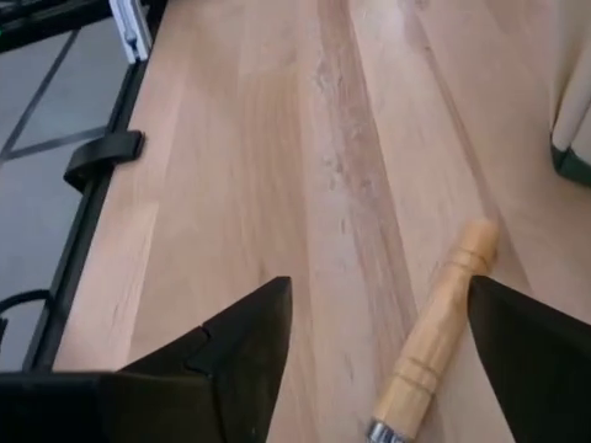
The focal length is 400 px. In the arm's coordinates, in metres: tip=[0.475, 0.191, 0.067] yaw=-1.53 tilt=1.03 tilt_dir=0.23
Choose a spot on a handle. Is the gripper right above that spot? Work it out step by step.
Handle: pixel (437, 332)
Going straight down, the gripper lands at: (409, 352)
Gap right in the image ≈ 0.011 m
Gap up in the image ≈ 0.007 m
Image right, in the arm's axes = (cos(yaw), sin(yaw)) = (cos(-1.53), sin(-1.53)) = (0.041, -0.999)
Image up, in the arm's axes = (-sin(yaw), cos(yaw)) = (0.999, 0.041)
Move = gap right × image right + gap up × image up = 0.011 × (0.041, -0.999) + 0.007 × (0.999, 0.041) = (0.007, -0.011) m
Goal = tip + move = (0.475, 0.191) + (0.007, -0.011) = (0.482, 0.180) m
Length of the move = √(0.007² + (-0.011)²) = 0.013 m
Lined up (within 0.02 m)? 0.013 < 0.02, so yes
